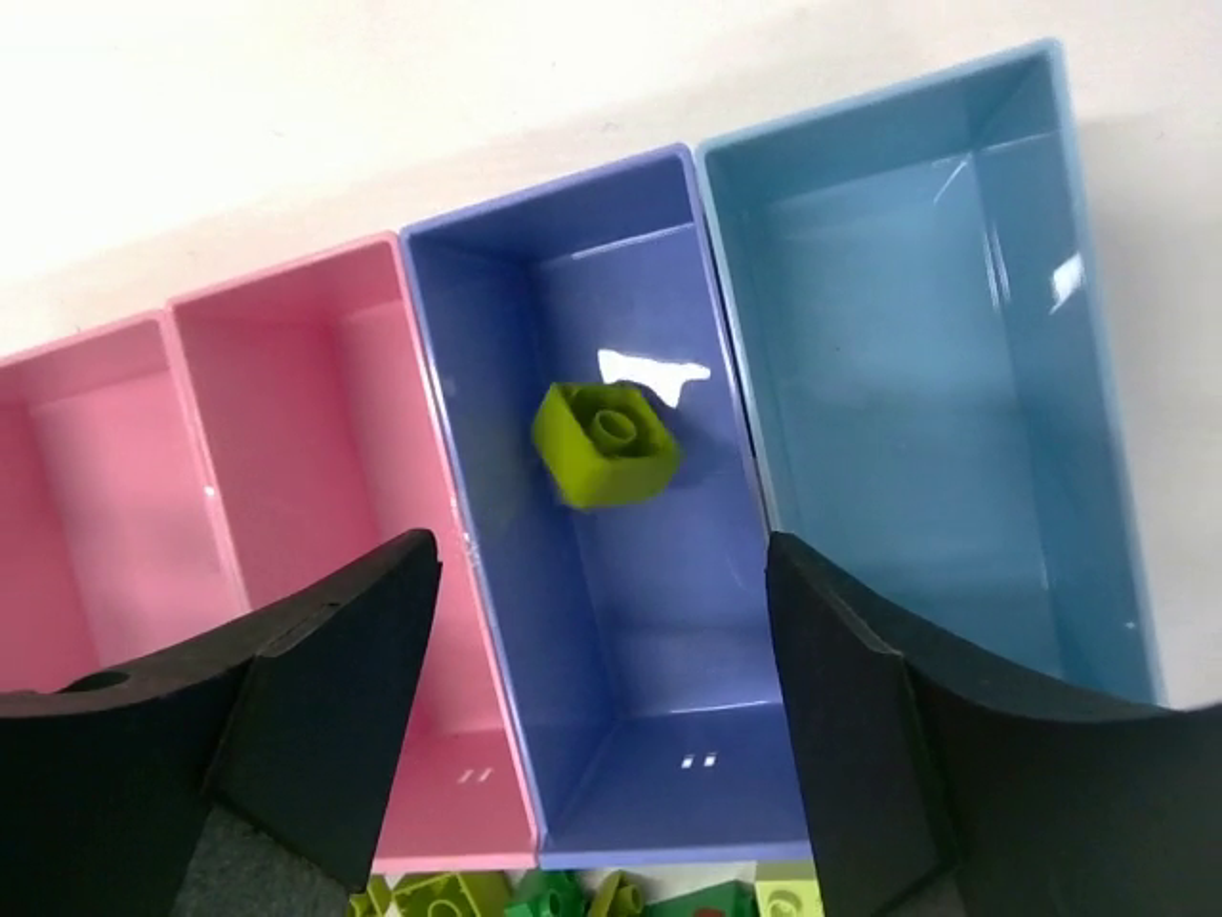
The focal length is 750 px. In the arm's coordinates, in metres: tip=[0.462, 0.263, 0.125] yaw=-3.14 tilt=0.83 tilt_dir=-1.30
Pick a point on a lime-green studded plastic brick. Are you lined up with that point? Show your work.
Lime-green studded plastic brick: at (608, 453)
Going straight down, the gripper lands at: (693, 489)
Offset right in the image ≈ -0.017 m
Offset up in the image ≈ 0.014 m
Image right, in the arm's axes = (cos(yaw), sin(yaw)) = (cos(-3.14), sin(-3.14)) = (-1.000, -0.002)
Image up, in the arm's axes = (-sin(yaw), cos(yaw)) = (0.002, -1.000)
Move = offset right * image right + offset up * image up = -0.017 * (-1.000, -0.002) + 0.014 * (0.002, -1.000) = (0.017, -0.014) m
Goal = tip + move = (0.462, 0.263) + (0.017, -0.014) = (0.479, 0.249) m
Length of the move = sqrt(0.017^2 + (-0.014)^2) = 0.022 m
Lined up (within 0.02 m)? 0.022 >= 0.02, so no
